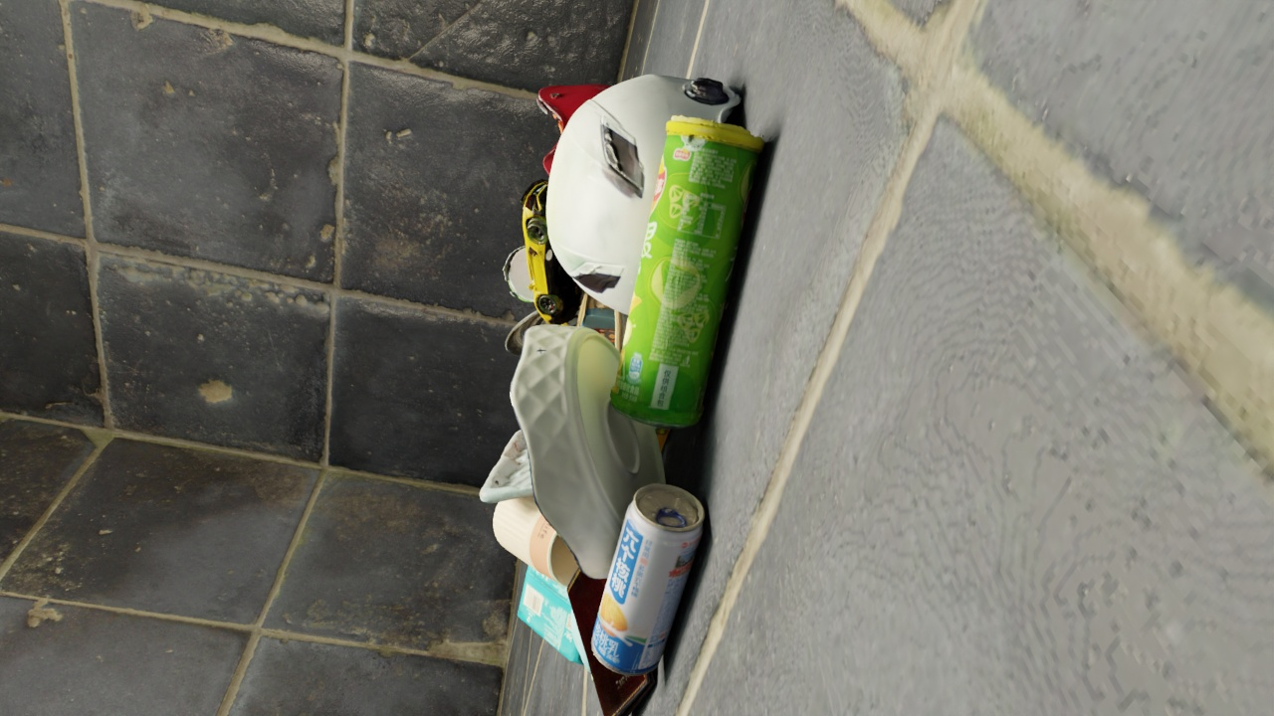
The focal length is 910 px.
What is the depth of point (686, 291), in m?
0.631
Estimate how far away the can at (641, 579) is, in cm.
63.7
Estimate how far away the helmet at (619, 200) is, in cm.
82.1
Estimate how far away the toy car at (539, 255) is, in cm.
93.0
